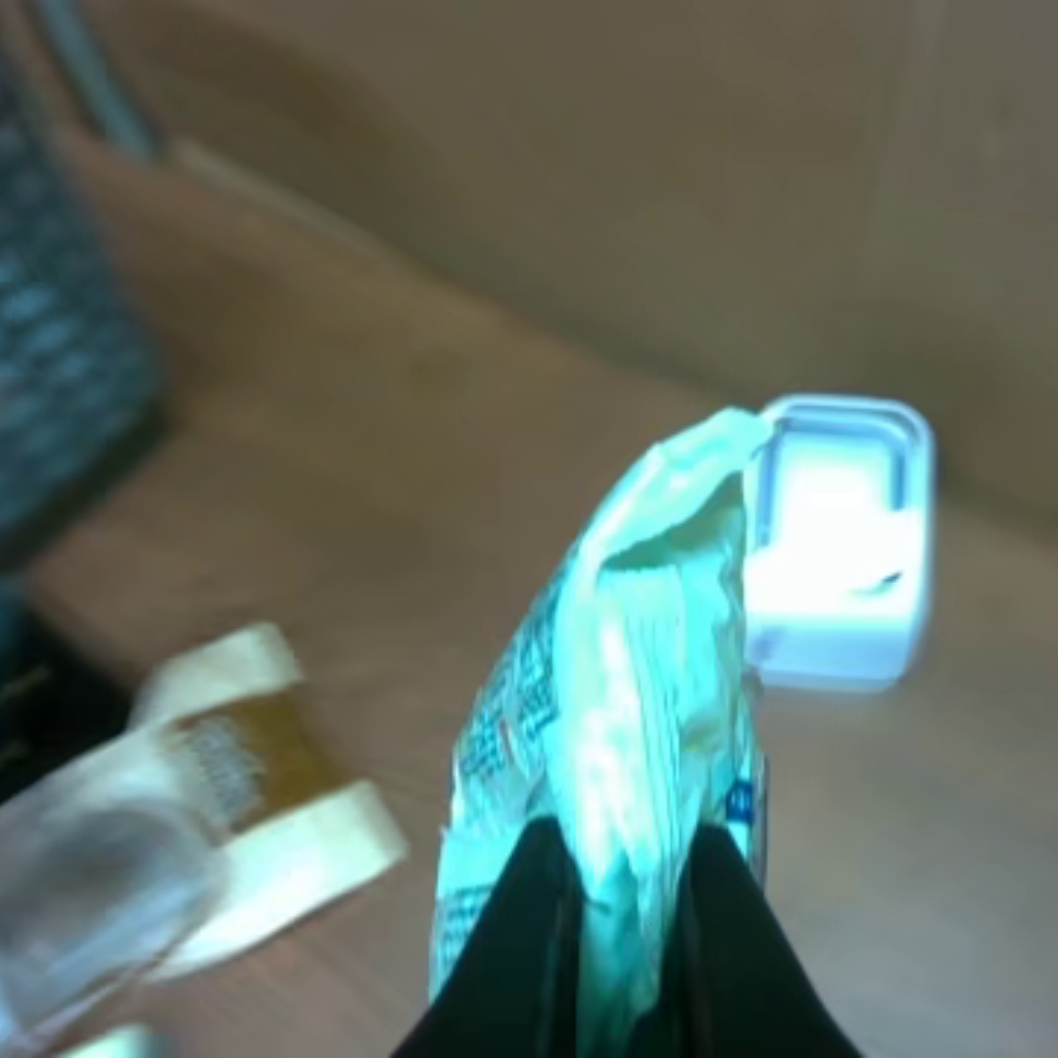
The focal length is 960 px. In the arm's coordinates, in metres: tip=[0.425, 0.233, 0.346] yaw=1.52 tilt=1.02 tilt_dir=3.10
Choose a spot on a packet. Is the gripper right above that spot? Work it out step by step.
Packet: pixel (606, 736)
Going straight down, the gripper lands at: (660, 874)
Offset right in the picture ~ -0.005 m
Offset up in the picture ~ 0.009 m
Picture right, in the arm's axes = (cos(yaw), sin(yaw)) = (cos(1.52), sin(1.52)) = (0.051, 0.999)
Picture up, in the arm's axes = (-sin(yaw), cos(yaw)) = (-0.999, 0.051)
Move = offset right * picture right + offset up * picture up = -0.005 * (0.051, 0.999) + 0.009 * (-0.999, 0.051) = (-0.009, -0.005) m
New position = tip + move = (0.425, 0.233) + (-0.009, -0.005) = (0.416, 0.228) m
Distance to move = sqrt((-0.009)**2 + (-0.005)**2) = 0.010 m
Lined up (within 0.02 m)? 0.010 < 0.02, so yes
